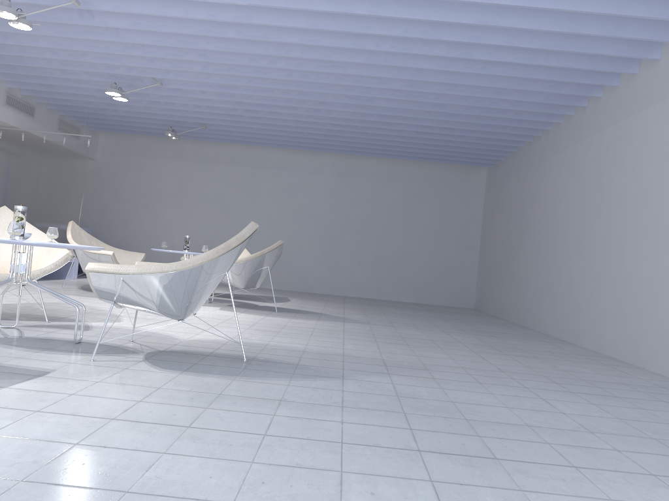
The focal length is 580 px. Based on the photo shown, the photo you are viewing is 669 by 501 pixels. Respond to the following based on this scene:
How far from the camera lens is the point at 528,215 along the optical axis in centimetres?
766

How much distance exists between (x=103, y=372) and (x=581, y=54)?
4577 mm

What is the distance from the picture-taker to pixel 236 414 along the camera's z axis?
2.08 m

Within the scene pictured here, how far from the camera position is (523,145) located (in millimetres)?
8138

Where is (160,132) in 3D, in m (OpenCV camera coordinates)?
(-2.90, -1.98, 9.65)

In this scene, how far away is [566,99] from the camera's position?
6045 mm

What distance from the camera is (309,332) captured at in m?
4.64

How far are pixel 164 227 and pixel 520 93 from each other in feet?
22.2

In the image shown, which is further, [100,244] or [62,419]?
[100,244]

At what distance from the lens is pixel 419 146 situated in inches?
349

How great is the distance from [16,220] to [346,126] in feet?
18.5

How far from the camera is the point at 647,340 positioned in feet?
14.5

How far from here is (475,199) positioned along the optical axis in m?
10.3

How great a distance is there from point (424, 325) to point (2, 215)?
4070mm

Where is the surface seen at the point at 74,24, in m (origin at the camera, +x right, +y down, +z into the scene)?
(-2.44, -2.13, 5.45)

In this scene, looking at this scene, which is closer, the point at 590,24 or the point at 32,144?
the point at 590,24

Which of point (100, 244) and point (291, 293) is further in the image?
point (291, 293)

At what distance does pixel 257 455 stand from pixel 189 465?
0.21m

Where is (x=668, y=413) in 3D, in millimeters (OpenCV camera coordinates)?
(1626, 798, 2824)

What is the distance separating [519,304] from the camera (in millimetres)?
7711

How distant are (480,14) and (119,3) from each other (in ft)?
9.47

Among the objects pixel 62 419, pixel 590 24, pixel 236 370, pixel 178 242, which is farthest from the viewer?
pixel 178 242

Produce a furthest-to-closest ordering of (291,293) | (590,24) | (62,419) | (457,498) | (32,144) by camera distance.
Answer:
(291,293) → (32,144) → (590,24) → (62,419) → (457,498)
